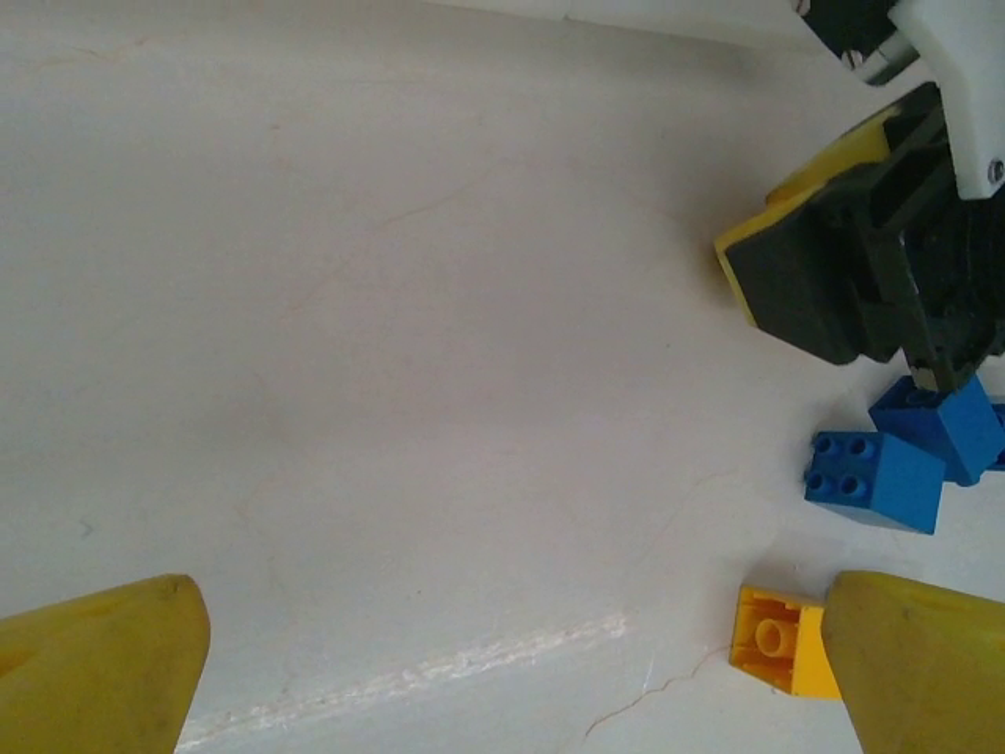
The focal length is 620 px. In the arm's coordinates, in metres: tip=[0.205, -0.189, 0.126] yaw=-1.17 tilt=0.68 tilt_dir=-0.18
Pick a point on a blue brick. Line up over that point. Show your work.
Blue brick: at (870, 478)
Going straight down, the gripper lands at: (369, 523)
Error right in the picture ≈ 0.188 m
Error up in the picture ≈ 0.008 m
Picture right, in the arm's axes = (cos(yaw), sin(yaw)) = (cos(-1.17), sin(-1.17)) = (0.390, -0.921)
Picture up, in the arm's axes = (-sin(yaw), cos(yaw)) = (0.921, 0.390)
Move = error right * picture right + error up * picture up = 0.188 * (0.390, -0.921) + 0.008 * (0.921, 0.390) = (0.081, -0.170) m
Goal = tip + move = (0.205, -0.189) + (0.081, -0.170) = (0.286, -0.359) m
Length of the move = sqrt(0.081^2 + (-0.170)^2) = 0.188 m
Already lined up (within 0.02 m)? 0.188 >= 0.02, so no
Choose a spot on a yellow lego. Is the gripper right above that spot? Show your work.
Yellow lego: at (776, 635)
Going straight down, the gripper lands at: (369, 523)
Error right in the picture ≈ 0.148 m
Error up in the picture ≈ -0.050 m
Picture right, in the arm's axes = (cos(yaw), sin(yaw)) = (cos(-1.17), sin(-1.17)) = (0.390, -0.921)
Picture up, in the arm's axes = (-sin(yaw), cos(yaw)) = (0.921, 0.390)
Move = error right * picture right + error up * picture up = 0.148 * (0.390, -0.921) + (-0.050) * (0.921, 0.390) = (0.012, -0.156) m
Goal = tip + move = (0.205, -0.189) + (0.012, -0.156) = (0.217, -0.345) m
Length of the move = sqrt(0.012^2 + (-0.156)^2) = 0.156 m
Lined up (within 0.02 m)? 0.156 >= 0.02, so no
